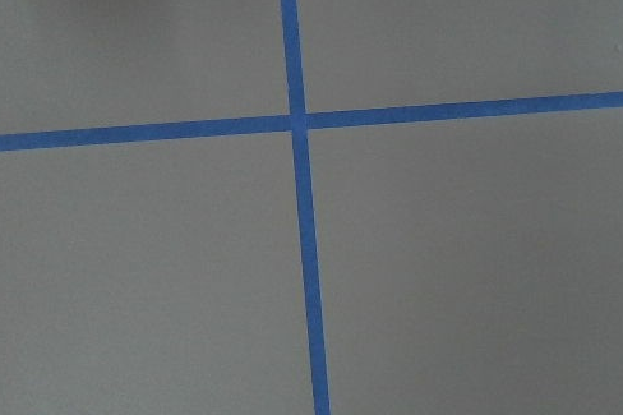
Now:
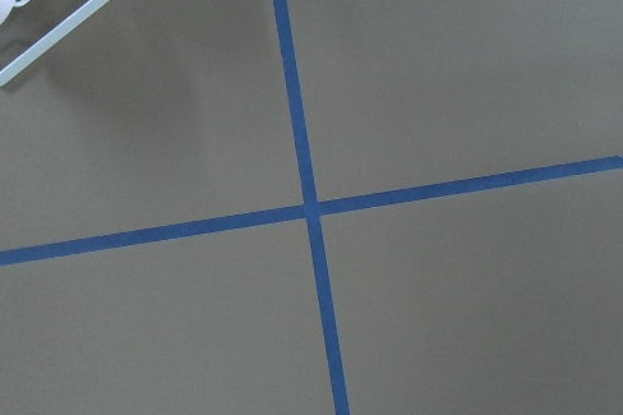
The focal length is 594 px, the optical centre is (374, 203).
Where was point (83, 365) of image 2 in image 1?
[30, 276]
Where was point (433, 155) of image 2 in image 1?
[445, 69]
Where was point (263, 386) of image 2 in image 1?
[231, 315]
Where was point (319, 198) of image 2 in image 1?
[308, 109]
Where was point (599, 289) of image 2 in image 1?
[617, 240]
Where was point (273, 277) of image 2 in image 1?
[249, 196]
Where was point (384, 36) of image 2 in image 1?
out of view
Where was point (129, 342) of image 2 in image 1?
[82, 255]
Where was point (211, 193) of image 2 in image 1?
[182, 92]
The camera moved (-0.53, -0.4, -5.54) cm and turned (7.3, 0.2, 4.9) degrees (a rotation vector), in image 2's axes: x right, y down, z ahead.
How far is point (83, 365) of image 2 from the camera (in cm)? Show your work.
Match in image 1: (30, 276)
Lens distortion: small
Corrected for the turn = (30, 276) rotated by (-7.3, -0.2, -4.9) degrees = (29, 385)
Shift in x = 29 - 83 = -54 px
Pixels from centre = 29 - 374 = -345 px
Depth = (focal length · move right - pixels from centre · move ahead) / shift = (594 · (-0.53) - (-345) · (-5.54)) / (-54) = (-314.82 - 1911.3) / (-54) = -2226.12 / (-54) = 41.2 cm
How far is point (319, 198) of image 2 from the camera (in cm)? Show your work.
Match in image 1: (308, 109)
Lens distortion: small
Corrected for the turn = (308, 109) rotated by (-7.3, -0.2, -4.9) degrees = (302, 191)
Shift in x = 302 - 319 = -17 px
Pixels from centre = 302 - 374 = -72 px
Depth = (focal length · move right - pixels from centre · move ahead) / shift = (594 · (-0.53) - (-72) · (-5.54)) / (-17) = (-314.82 - 398.88) / (-17) = -713.7 / (-17) = 42.0 cm
